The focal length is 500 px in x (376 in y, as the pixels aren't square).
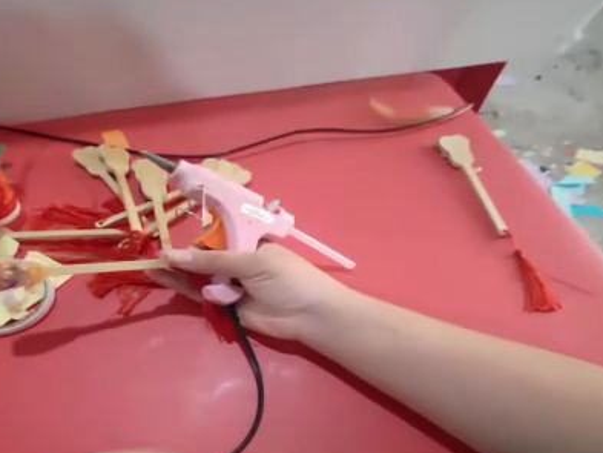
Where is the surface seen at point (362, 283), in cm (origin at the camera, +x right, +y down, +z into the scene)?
(5.2, 6.5, 44.6)

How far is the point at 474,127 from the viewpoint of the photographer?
1.989ft

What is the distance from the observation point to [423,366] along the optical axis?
317 mm

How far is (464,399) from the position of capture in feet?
0.998

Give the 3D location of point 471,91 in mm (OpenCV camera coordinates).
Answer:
(305, -309, 1118)

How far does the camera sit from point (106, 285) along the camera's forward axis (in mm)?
396

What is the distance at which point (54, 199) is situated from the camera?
0.472 meters

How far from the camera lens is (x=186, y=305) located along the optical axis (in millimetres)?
395

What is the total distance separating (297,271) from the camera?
346 millimetres

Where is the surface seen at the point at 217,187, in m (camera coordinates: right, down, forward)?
(-0.061, -0.035, 0.378)

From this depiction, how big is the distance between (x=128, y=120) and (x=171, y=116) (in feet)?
0.149

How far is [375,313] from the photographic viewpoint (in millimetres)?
331

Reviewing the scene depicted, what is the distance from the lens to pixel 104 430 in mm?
306
